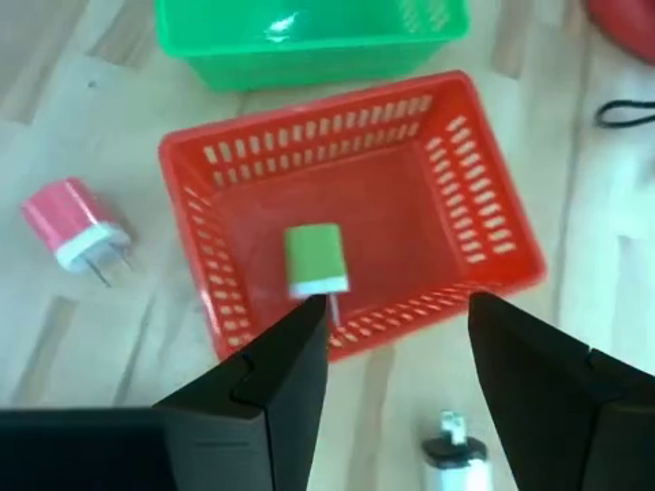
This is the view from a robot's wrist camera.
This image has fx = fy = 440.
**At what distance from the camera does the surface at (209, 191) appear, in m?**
0.239 meters

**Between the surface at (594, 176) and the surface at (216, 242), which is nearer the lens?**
the surface at (216, 242)

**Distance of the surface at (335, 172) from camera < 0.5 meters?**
yep

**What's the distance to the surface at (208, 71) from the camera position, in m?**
0.228 meters

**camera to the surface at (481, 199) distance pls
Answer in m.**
0.227 meters

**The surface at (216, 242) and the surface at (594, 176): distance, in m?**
0.243 meters

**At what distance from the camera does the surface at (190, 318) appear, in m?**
0.237 meters

